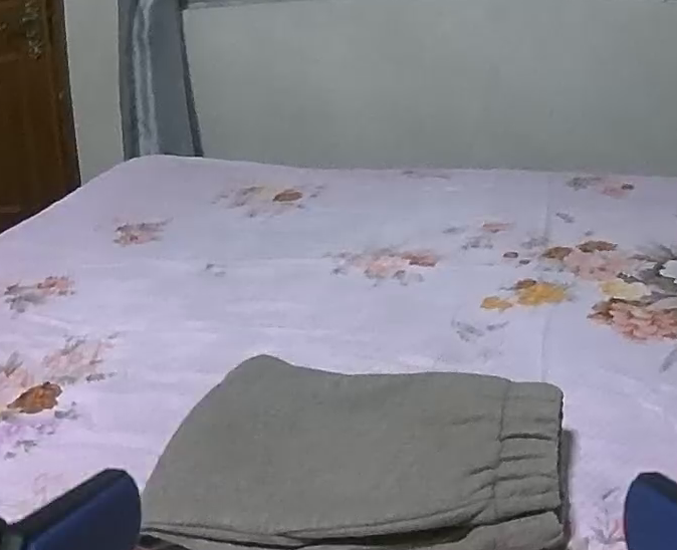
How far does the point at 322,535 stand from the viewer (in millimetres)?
472

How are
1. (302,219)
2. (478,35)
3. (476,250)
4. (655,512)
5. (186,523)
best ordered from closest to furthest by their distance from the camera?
(655,512), (186,523), (476,250), (302,219), (478,35)

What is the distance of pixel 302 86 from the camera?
2.068 m

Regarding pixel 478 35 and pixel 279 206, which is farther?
pixel 478 35

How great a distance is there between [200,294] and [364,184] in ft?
1.883

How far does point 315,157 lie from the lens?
2.118 meters

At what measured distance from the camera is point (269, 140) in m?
2.136

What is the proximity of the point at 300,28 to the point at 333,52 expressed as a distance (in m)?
0.119

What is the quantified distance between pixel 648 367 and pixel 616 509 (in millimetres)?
239

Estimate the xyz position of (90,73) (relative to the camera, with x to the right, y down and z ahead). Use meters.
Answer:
(-0.765, -0.621, 2.162)

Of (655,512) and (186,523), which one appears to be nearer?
(655,512)

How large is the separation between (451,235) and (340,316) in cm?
32.6

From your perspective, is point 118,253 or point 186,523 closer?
point 186,523

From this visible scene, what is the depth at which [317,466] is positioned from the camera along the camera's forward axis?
54.9cm

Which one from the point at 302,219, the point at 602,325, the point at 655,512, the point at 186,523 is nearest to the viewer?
the point at 655,512

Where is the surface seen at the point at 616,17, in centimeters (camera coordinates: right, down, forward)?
(72.6, -69.3, 181.0)

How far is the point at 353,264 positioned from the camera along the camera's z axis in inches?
41.32

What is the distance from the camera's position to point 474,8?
1.900 meters

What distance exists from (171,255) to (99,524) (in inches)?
41.54

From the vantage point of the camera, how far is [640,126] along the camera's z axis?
6.165 ft

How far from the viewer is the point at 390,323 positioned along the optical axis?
0.859m

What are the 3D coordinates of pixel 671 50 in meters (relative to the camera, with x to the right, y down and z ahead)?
(0.878, -0.611, 1.798)

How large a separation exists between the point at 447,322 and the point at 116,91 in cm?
164.7
